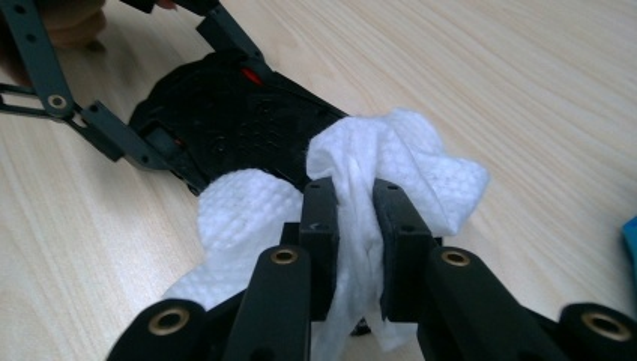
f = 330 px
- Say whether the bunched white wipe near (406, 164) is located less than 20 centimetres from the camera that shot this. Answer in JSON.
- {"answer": true}
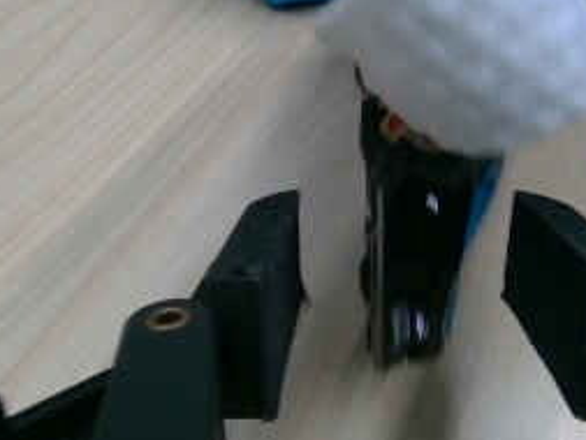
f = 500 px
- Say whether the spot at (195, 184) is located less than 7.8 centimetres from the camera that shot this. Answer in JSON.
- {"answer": false}
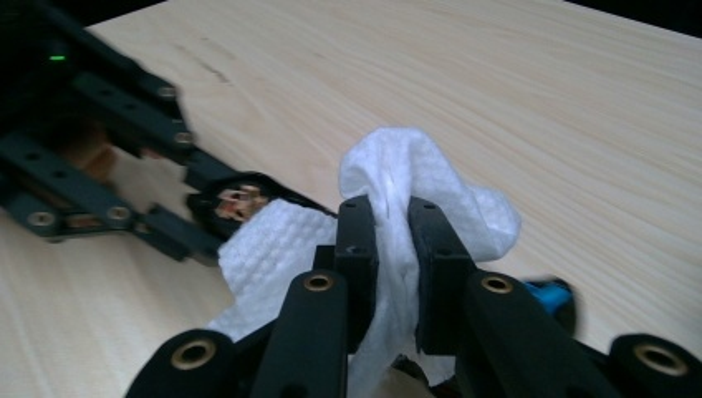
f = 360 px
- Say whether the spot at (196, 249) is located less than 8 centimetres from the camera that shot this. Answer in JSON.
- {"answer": false}
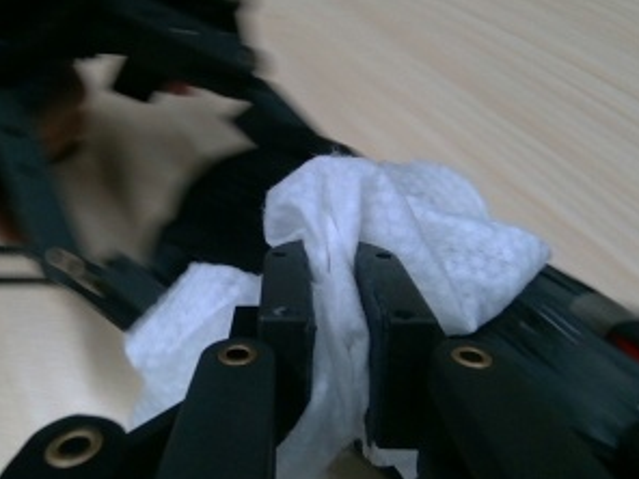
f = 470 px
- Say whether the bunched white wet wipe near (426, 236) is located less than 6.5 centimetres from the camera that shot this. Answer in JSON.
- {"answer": false}
